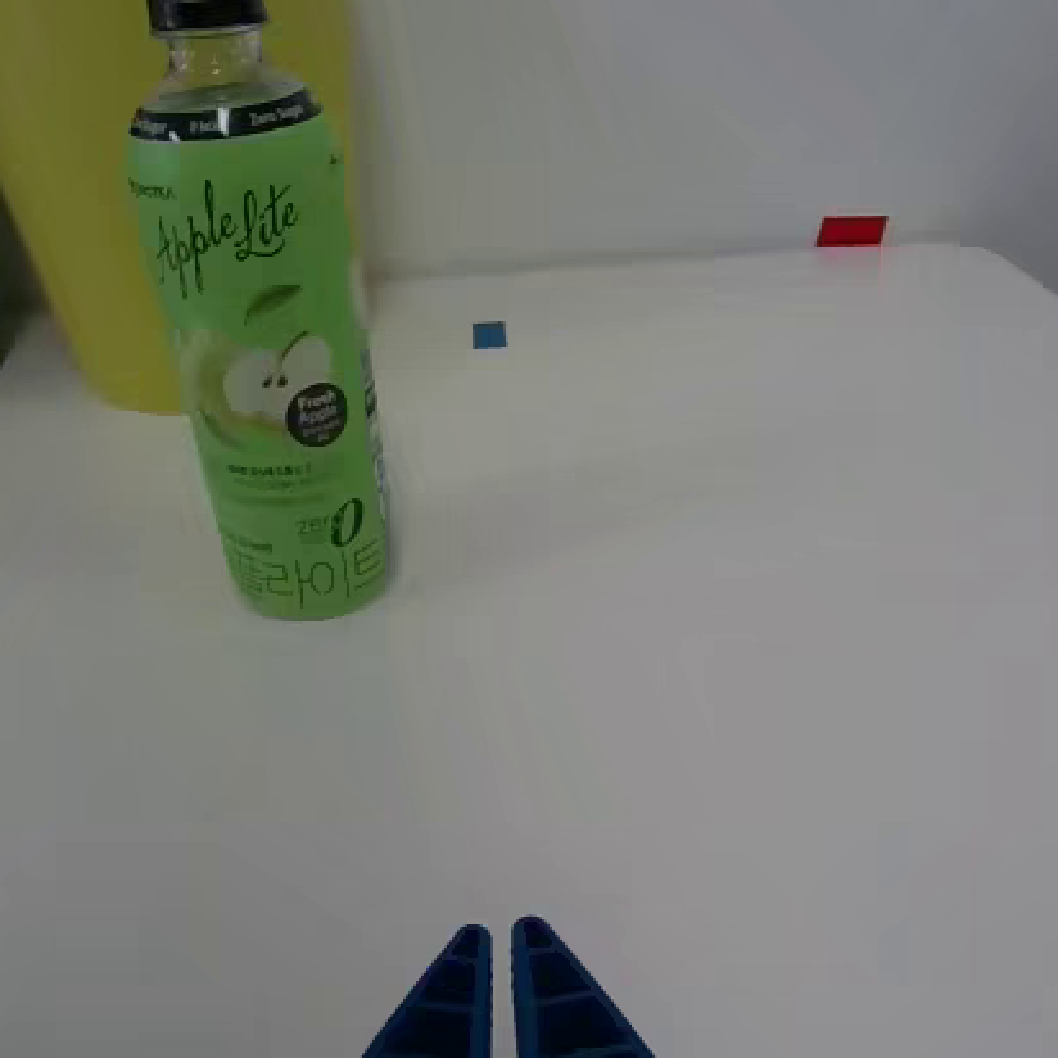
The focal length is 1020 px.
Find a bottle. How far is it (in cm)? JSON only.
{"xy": [240, 199], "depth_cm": 27.3}
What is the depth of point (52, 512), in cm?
44.2
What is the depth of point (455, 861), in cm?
27.7
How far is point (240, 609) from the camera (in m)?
0.375
